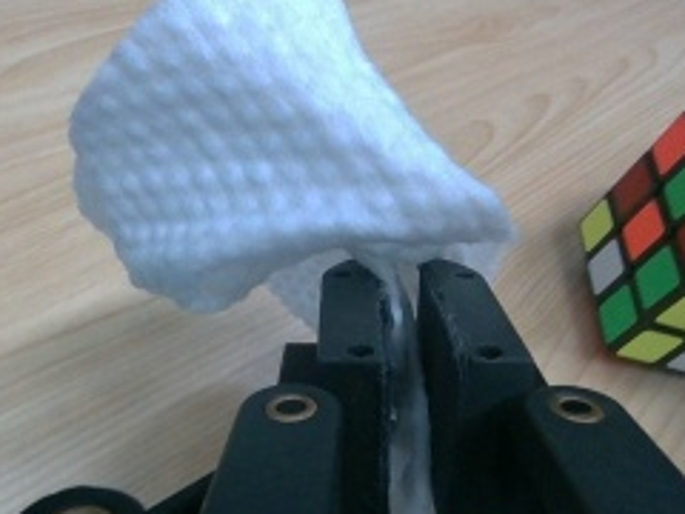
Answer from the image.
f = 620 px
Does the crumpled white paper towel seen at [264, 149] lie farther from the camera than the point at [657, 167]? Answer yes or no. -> No
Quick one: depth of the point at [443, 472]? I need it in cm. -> 8.1 centimeters
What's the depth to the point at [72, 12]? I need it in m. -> 0.282 meters
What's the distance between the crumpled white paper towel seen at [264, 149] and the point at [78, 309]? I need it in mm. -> 106 millimeters
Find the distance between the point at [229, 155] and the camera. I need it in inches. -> 4.0 inches
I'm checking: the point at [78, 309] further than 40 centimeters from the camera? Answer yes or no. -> No
